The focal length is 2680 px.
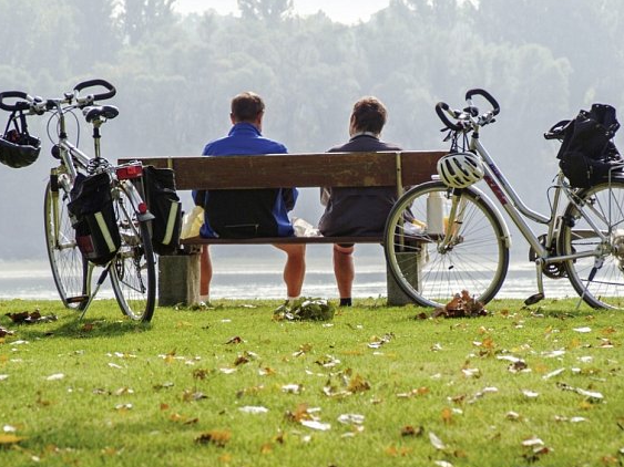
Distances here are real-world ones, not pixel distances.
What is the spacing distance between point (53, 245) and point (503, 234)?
3.67 m

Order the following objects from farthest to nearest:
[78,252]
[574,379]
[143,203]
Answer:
[78,252], [143,203], [574,379]

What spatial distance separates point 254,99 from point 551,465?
39.0 feet

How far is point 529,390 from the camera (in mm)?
10547

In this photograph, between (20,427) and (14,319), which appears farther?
(14,319)

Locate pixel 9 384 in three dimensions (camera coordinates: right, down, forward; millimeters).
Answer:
(-1255, 628, 11114)

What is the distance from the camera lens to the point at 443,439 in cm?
892

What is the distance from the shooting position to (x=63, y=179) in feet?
59.9

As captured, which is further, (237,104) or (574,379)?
(237,104)

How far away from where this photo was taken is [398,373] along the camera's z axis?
11.5 metres

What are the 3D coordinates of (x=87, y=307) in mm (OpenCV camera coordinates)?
(-1496, 490, 17820)

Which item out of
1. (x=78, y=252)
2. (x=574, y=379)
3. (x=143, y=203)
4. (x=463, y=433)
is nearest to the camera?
(x=463, y=433)

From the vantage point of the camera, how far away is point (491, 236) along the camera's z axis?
17.8m

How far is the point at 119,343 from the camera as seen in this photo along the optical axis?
14.4 meters

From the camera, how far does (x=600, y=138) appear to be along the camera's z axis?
16.6 metres

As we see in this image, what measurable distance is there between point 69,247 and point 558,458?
419 inches

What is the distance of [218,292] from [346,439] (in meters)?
54.0

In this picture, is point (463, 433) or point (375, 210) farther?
point (375, 210)

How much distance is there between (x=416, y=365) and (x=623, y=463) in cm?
375

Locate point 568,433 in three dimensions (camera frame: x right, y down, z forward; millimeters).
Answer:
(868, 678, 9070)

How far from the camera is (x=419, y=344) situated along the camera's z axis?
13.8 metres

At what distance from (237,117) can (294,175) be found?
40.0 inches

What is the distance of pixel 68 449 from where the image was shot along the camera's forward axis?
8666 mm
